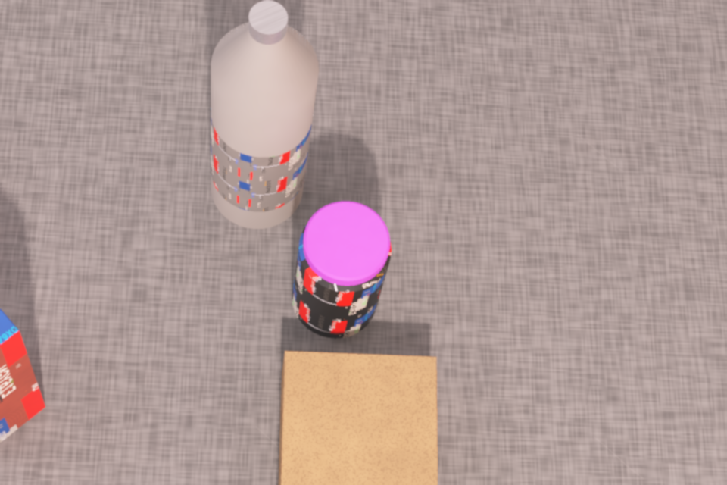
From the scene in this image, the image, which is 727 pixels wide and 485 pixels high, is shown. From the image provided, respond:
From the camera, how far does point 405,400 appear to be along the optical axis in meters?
1.328

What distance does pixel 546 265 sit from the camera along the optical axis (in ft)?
4.790

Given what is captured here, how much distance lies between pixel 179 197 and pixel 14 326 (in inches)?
12.33

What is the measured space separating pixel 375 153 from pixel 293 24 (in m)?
0.162

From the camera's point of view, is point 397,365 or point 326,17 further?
point 326,17

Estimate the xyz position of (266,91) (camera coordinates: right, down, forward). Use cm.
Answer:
(-7.7, -12.0, 121.9)

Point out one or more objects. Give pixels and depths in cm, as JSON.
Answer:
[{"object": "bottle", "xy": [261, 118], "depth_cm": 123.8}]

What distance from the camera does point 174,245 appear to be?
1.433m

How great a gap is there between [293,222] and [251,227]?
0.134 feet

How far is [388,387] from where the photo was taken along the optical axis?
1.331 m

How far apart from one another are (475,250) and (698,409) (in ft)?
0.833

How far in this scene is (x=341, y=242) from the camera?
1.291 m

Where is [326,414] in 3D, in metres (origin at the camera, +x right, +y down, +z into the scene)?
(-0.032, 0.148, 1.316)

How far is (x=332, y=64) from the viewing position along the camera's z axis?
1522 millimetres

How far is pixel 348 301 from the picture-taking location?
1317 millimetres

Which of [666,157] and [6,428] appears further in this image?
[666,157]

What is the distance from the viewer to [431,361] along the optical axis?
1344 mm

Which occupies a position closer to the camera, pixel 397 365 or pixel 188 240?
pixel 397 365
